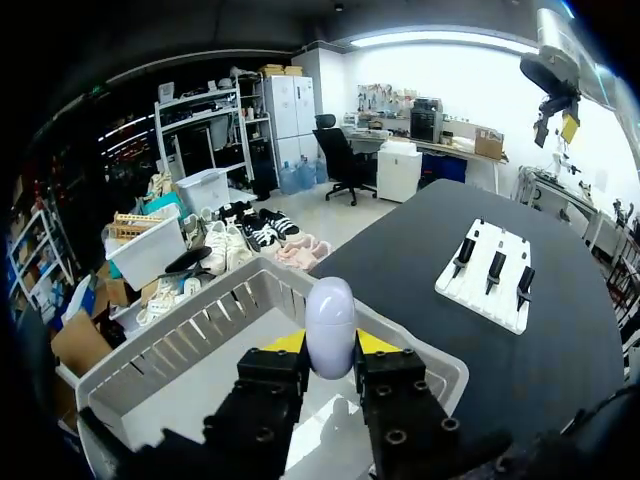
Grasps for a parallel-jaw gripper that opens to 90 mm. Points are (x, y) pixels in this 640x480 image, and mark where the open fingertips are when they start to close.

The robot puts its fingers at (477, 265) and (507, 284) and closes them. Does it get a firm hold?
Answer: Yes

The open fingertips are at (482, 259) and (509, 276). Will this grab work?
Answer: Yes

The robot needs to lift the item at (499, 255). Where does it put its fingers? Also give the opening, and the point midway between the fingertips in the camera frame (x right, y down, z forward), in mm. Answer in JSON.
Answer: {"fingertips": [[481, 272], [503, 282]], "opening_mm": 43, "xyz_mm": [245, 40, 261]}

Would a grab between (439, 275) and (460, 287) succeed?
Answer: No

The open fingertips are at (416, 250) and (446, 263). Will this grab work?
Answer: No

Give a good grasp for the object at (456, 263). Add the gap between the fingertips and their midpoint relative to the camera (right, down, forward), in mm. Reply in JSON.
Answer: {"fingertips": [[451, 255], [473, 266]], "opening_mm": 42, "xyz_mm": [198, 14, 285]}

